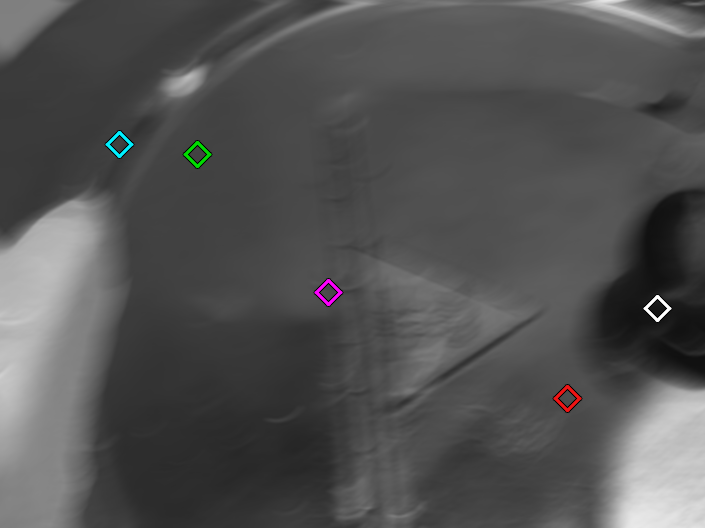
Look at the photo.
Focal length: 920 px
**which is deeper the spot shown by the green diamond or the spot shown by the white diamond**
spot shown by the green diamond

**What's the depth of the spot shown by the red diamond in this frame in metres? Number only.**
0.203

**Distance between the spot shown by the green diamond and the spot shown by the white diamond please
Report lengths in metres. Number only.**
0.115

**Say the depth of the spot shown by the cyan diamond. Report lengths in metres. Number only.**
0.225

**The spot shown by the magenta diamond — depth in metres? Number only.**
0.213

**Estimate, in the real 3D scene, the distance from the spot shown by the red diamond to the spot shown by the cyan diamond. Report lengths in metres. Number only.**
0.122

